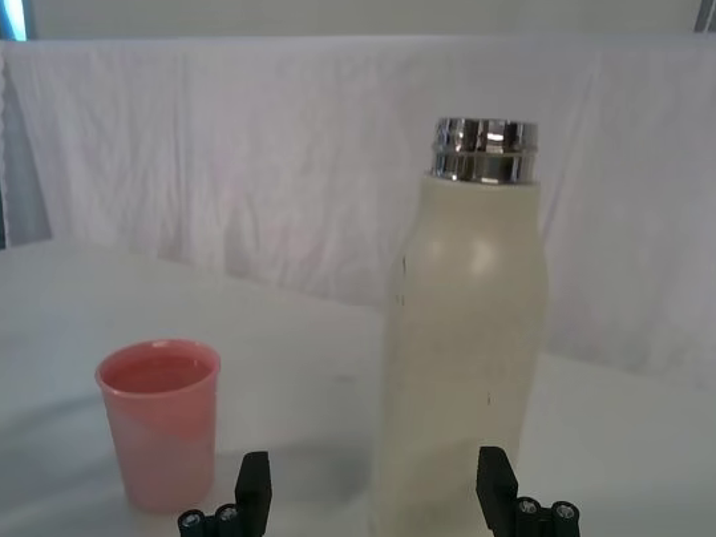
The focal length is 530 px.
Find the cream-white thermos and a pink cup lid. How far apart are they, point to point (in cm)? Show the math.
Cream-white thermos: pixel (461, 355), depth ≈ 20.0 cm
Pink cup lid: pixel (161, 420), depth ≈ 27.4 cm
Gap in the image plane ≈ 14.9 cm
Depth gap = 27.4 − 20.0 = 7.4 cm
Distance = √(gap in the image plane² + depth gap²) = √(14.9² + 7.4²) = 16.6 cm
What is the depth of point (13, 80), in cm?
90.0
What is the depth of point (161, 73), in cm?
75.3
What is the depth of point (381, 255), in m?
0.668
